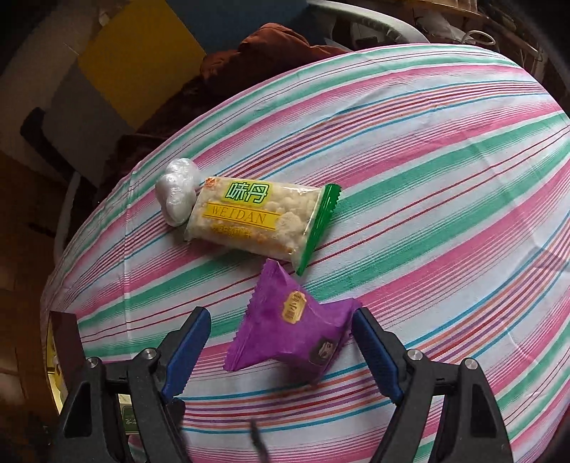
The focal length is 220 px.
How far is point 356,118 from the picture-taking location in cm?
15.7

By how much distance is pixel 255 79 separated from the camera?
0.805ft

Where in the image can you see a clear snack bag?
[249, 217]

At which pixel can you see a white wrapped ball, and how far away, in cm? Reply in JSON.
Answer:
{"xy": [178, 196], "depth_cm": 16.0}

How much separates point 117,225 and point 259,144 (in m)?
0.218

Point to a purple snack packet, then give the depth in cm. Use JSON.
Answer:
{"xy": [292, 331], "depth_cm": 9.3}

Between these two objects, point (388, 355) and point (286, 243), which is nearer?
point (388, 355)

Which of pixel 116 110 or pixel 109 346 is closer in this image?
pixel 109 346

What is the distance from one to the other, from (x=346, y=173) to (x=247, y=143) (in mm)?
101

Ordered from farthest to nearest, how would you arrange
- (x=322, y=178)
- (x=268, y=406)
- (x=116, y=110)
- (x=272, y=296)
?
(x=116, y=110), (x=322, y=178), (x=268, y=406), (x=272, y=296)

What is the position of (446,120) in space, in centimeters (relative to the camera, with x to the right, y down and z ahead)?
(14.8, -11.4, 12.7)

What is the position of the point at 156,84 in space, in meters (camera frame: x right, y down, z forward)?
(-0.414, -0.548, 0.486)

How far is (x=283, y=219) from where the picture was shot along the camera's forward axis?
13.3 centimetres

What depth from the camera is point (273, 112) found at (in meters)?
0.190

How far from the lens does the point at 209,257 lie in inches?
6.57

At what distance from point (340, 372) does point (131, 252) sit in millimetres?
235

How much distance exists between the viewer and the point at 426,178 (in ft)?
0.411

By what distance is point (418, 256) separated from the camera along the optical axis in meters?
0.116

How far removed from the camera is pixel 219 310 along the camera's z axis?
0.151 meters

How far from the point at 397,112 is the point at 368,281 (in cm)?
15.2
